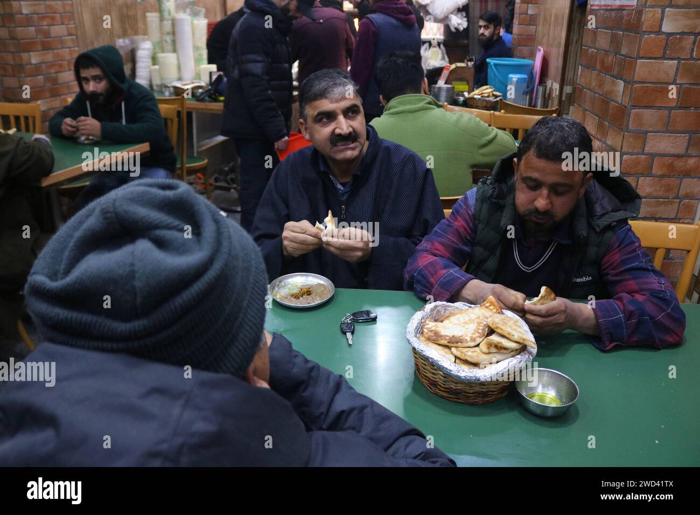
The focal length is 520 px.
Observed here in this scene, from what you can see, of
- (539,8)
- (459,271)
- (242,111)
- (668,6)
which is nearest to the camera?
(459,271)

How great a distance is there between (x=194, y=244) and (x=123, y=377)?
0.21 m

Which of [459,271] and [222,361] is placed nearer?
[222,361]

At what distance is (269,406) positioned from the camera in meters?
0.82

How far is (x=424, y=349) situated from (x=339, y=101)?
1.42m

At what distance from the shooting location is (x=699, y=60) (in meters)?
2.47

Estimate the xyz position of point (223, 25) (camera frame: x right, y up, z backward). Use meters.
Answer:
(-1.44, 2.64, -5.89)

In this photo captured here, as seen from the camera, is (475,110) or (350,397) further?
(475,110)

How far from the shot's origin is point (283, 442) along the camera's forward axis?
0.84 m

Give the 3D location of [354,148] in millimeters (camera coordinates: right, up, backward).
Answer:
(19, 497, -2369)

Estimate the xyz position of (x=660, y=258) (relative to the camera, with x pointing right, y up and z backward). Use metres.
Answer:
(1.28, 0.00, -2.13)

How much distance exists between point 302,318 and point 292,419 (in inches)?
37.3

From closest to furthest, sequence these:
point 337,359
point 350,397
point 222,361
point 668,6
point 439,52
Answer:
1. point 222,361
2. point 350,397
3. point 337,359
4. point 668,6
5. point 439,52

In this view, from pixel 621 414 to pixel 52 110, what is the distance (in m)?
5.37

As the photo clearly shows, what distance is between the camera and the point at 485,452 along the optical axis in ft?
4.12

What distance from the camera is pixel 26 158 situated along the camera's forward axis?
2873 mm

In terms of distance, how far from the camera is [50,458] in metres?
0.71

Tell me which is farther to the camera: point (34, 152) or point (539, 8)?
point (539, 8)

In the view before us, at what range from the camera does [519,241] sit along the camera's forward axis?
2010mm

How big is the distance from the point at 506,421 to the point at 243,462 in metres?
0.83

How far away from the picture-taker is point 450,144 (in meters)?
3.17

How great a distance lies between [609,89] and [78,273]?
288 centimetres

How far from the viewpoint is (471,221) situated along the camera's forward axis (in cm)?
205
